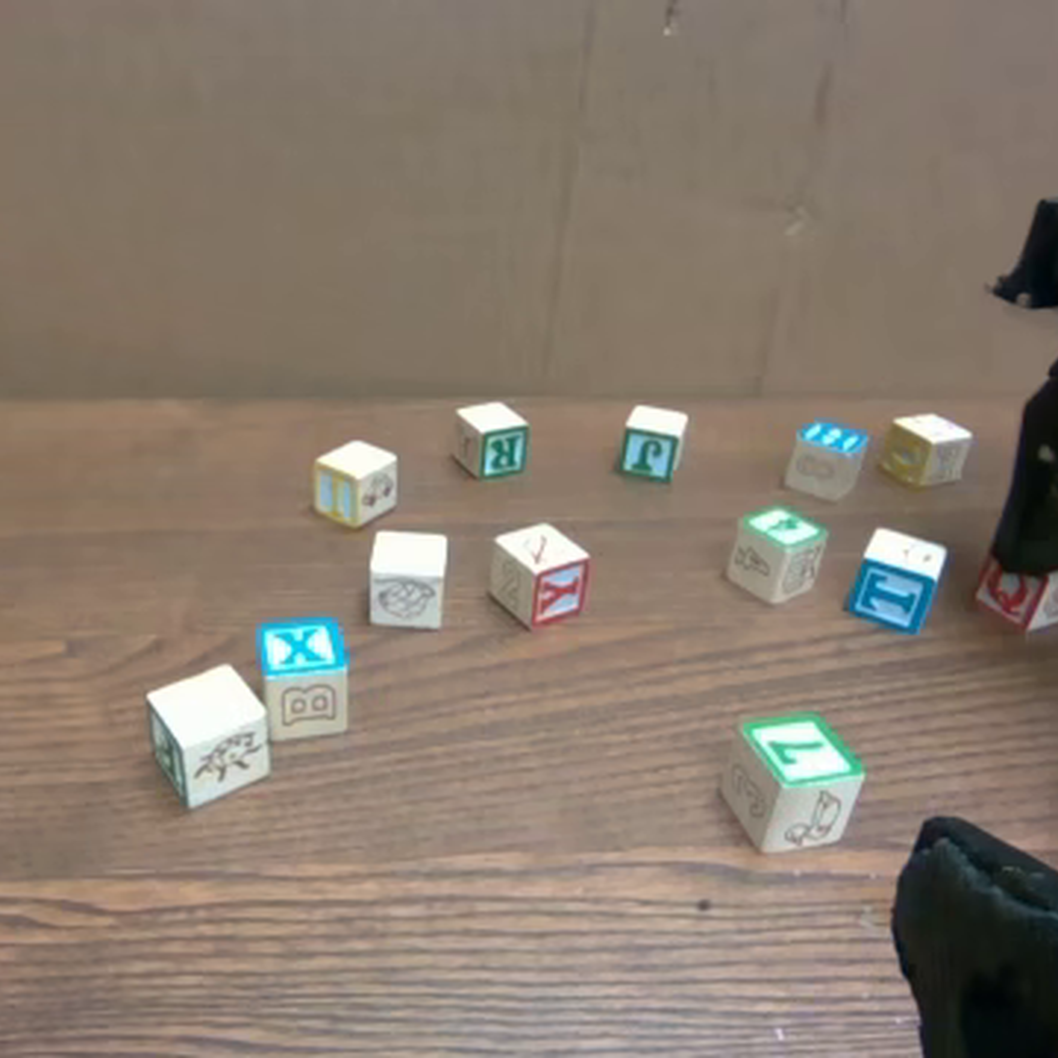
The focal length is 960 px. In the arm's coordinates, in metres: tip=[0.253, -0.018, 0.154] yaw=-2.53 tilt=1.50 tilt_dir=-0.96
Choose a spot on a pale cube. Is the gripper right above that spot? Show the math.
Pale cube: pixel (780, 548)
Spot straight below the gripper: below the picture
Error right in the picture: about 0.174 m
Error up in the picture: about 0.293 m
Picture right, in the arm's axes = (cos(yaw), sin(yaw)) = (cos(-2.53), sin(-2.53)) = (-0.819, -0.574)
Picture up, in the arm's axes = (-sin(yaw), cos(yaw)) = (0.574, -0.819)
Move = error right * picture right + error up * picture up = 0.174 * (-0.819, -0.574) + 0.293 * (0.574, -0.819) = (0.026, -0.340) m
Goal = tip + move = (0.253, -0.018) + (0.026, -0.340) = (0.279, -0.358) m
Distance to move = sqrt(0.026^2 + (-0.340)^2) = 0.341 m
Lined up (within 0.02 m)? 0.341 >= 0.02, so no
